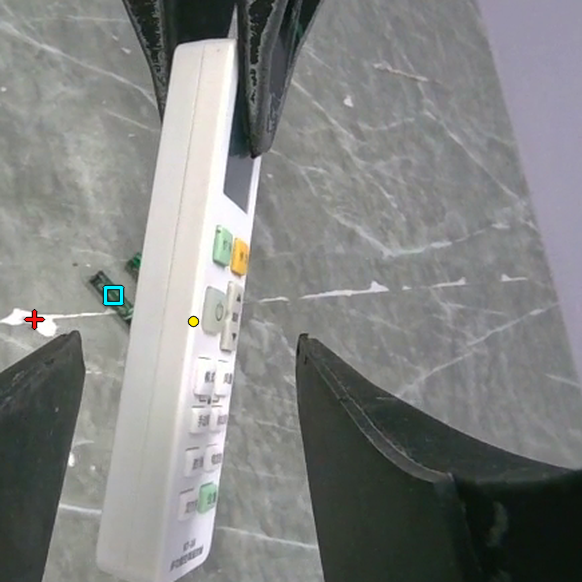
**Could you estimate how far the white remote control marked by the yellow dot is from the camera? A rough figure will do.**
~149 millimetres

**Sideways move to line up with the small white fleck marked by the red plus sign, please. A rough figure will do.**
left: 99 millimetres

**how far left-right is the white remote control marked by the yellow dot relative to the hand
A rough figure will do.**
right: 2 millimetres

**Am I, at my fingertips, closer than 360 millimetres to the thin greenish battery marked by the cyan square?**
yes

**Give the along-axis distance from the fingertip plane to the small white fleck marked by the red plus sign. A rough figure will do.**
~123 millimetres

